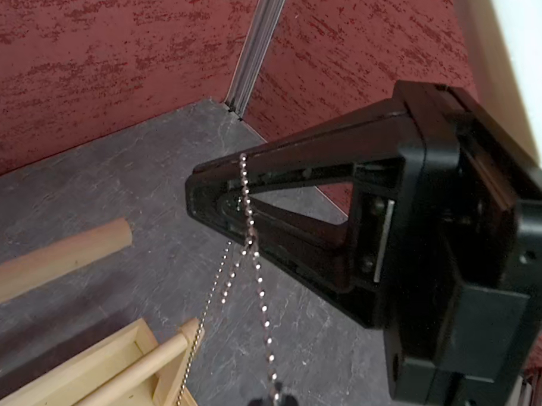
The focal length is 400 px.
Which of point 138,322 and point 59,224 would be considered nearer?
point 138,322

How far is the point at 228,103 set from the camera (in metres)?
0.85

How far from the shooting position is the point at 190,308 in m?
0.51

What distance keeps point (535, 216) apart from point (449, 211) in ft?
0.10

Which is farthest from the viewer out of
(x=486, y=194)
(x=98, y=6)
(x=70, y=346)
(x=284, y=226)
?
(x=98, y=6)

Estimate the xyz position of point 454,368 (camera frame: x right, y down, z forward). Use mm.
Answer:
(47, 40, 104)

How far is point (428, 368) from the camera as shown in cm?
10.8

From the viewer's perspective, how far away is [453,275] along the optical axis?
9.9 centimetres

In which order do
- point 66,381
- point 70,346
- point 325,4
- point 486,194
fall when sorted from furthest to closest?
1. point 325,4
2. point 70,346
3. point 66,381
4. point 486,194

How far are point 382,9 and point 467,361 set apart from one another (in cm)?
62.4

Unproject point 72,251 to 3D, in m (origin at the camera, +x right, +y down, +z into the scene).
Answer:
(-0.113, 0.026, 0.231)

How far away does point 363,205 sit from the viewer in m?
0.13

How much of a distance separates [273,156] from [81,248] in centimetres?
15.5

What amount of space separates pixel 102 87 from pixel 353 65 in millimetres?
405

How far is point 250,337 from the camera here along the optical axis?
515mm

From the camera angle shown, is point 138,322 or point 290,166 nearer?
point 290,166

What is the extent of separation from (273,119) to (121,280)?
0.46 m

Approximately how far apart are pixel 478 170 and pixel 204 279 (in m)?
0.47

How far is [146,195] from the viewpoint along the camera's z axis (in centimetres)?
59.1

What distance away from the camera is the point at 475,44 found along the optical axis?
114mm

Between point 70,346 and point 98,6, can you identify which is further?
point 98,6

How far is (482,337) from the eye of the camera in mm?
98

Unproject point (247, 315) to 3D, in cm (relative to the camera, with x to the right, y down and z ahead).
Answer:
(-3.2, 13.8, 53.3)
